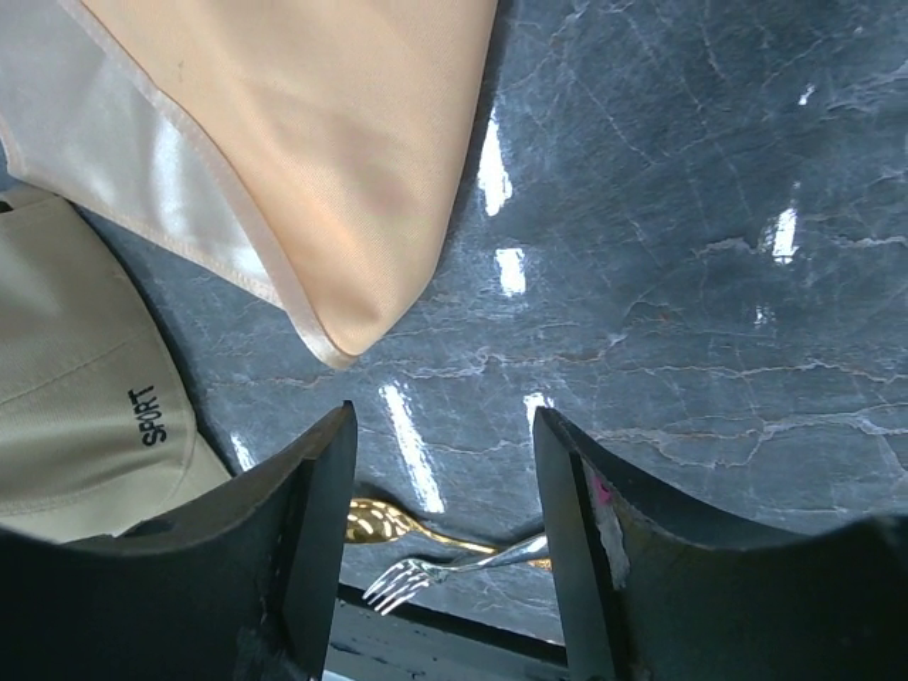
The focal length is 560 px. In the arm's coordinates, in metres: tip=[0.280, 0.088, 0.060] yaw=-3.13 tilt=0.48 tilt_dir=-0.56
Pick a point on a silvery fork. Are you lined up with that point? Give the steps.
Silvery fork: at (413, 579)
Where the gripper would land: (505, 324)
Offset right in the picture ≈ -0.043 m
Offset up in the picture ≈ -0.180 m
Picture right, in the arm's axes = (cos(yaw), sin(yaw)) = (cos(-3.13), sin(-3.13)) = (-1.000, -0.012)
Picture up, in the arm's axes = (-sin(yaw), cos(yaw)) = (0.012, -1.000)
Move = offset right × picture right + offset up × picture up = -0.043 × (-1.000, -0.012) + (-0.180) × (0.012, -1.000) = (0.041, 0.181) m
New position = tip + move = (0.280, 0.088) + (0.041, 0.181) = (0.321, 0.269) m
Length of the move = √(0.041² + 0.181²) = 0.186 m
Lined up (within 0.02 m)? 0.186 ≥ 0.02, so no
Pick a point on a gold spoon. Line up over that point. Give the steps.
Gold spoon: at (376, 524)
Where the gripper would land: (505, 324)
Offset right in the picture ≈ -0.056 m
Offset up in the picture ≈ -0.125 m
Picture right, in the arm's axes = (cos(yaw), sin(yaw)) = (cos(-3.13), sin(-3.13)) = (-1.000, -0.012)
Picture up, in the arm's axes = (-sin(yaw), cos(yaw)) = (0.012, -1.000)
Move = offset right × picture right + offset up × picture up = -0.056 × (-1.000, -0.012) + (-0.125) × (0.012, -1.000) = (0.054, 0.126) m
New position = tip + move = (0.280, 0.088) + (0.054, 0.126) = (0.334, 0.214) m
Length of the move = √(0.054² + 0.126²) = 0.137 m
Lined up before moving (within 0.02 m)? 0.137 ≥ 0.02, so no
